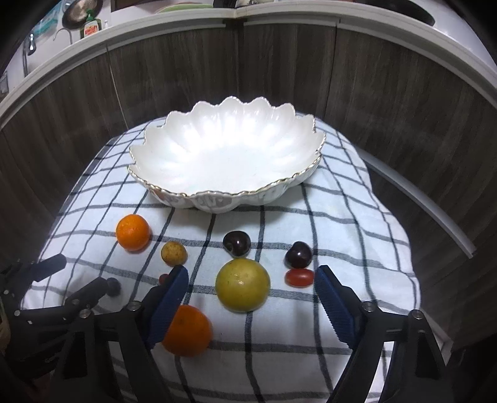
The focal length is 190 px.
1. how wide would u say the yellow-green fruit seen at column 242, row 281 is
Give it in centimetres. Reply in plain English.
Probably around 4.5cm.
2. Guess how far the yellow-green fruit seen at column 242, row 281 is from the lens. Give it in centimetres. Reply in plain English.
14.1cm from the camera.
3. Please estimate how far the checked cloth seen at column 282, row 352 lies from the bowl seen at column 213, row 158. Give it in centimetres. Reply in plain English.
Estimated: 28.4cm.
